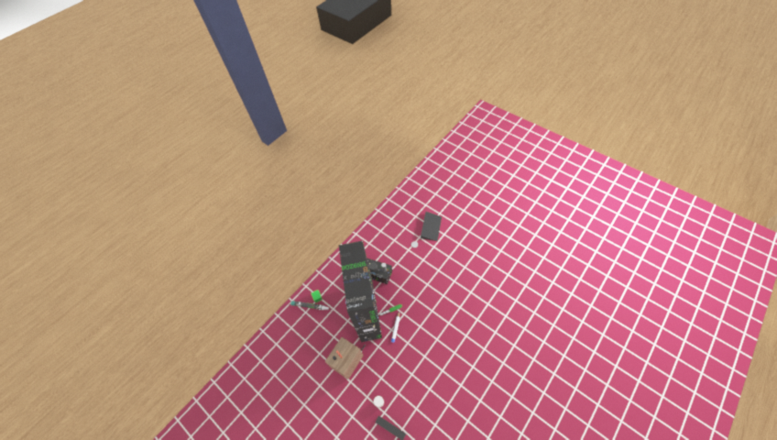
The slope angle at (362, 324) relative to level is 90 degrees.
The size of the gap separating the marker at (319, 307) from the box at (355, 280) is 0.07 m.
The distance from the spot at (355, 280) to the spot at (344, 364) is 0.23 m.
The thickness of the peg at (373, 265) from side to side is 0.02 m.
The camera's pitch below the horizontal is 58 degrees.
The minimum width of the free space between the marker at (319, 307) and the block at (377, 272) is 0.13 m.
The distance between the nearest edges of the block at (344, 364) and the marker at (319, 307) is 0.11 m.
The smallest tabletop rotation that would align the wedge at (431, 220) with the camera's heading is 17 degrees.
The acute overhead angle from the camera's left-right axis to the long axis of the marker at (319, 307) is 10 degrees.
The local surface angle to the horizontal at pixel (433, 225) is 18 degrees.
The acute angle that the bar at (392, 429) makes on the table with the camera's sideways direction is 30 degrees.
